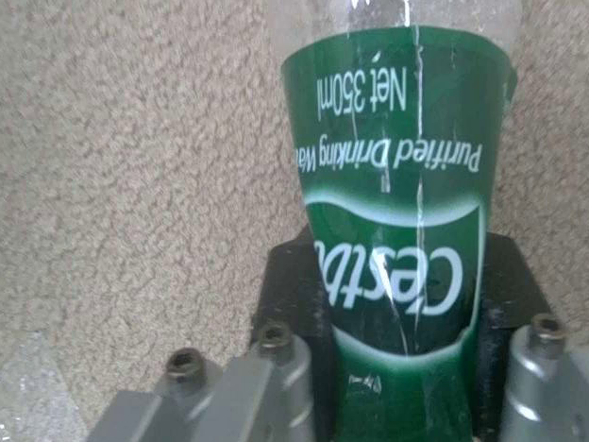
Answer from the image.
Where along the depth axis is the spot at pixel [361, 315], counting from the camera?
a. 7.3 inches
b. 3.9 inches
b.
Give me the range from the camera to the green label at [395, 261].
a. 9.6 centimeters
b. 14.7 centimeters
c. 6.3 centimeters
a.
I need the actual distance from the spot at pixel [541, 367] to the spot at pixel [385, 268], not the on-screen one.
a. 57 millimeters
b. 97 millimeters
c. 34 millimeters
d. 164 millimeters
c.
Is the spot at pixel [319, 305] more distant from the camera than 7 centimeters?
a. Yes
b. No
a.
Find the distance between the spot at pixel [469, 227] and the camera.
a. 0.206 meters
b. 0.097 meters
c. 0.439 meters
b.
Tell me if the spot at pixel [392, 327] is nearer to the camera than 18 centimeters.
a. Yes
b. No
a.
